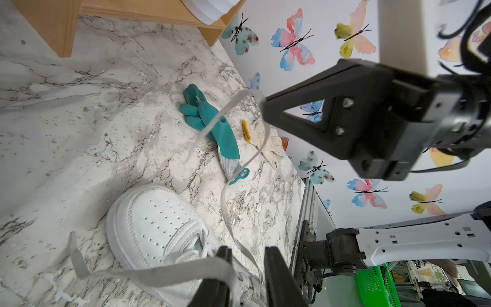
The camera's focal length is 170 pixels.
- fingertips to the teal glove seen at 200,112 along approach axis: 265 mm
- gripper centering move for the teal glove seen at 200,112: left: 90 mm; up: 10 mm
